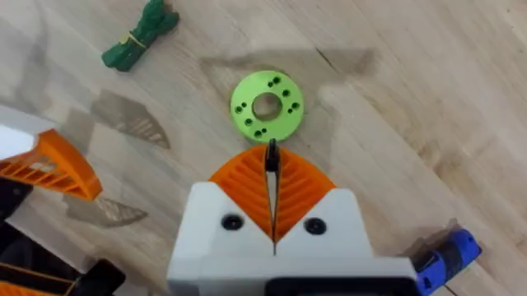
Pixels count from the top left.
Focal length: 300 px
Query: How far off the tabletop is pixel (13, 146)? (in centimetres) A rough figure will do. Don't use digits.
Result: eighteen centimetres
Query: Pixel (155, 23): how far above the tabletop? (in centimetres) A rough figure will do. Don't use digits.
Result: two centimetres
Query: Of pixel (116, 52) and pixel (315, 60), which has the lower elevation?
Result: pixel (315, 60)
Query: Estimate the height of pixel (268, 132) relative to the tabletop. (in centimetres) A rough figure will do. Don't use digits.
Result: two centimetres
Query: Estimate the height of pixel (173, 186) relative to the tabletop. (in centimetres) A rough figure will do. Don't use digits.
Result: zero centimetres
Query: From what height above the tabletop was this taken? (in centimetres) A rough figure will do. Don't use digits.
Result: thirty-eight centimetres
